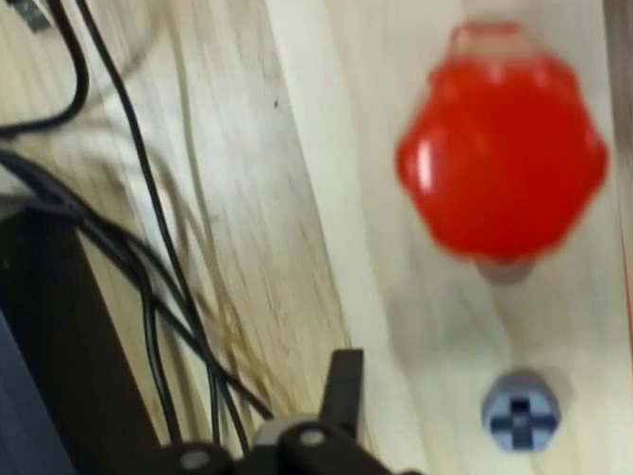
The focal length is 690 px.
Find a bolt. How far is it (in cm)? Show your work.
Location: (520, 414)
Endpoints: (520, 370), (520, 452)
Span in the image = 452 - 370 = 82 px
True span: about 2.0 cm
Distance = focal length * true span / span in the image = 690 * 2.0 / 82 = 16.8 cm
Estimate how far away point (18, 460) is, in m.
0.282
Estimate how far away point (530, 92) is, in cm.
7.6
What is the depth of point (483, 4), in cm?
14.2
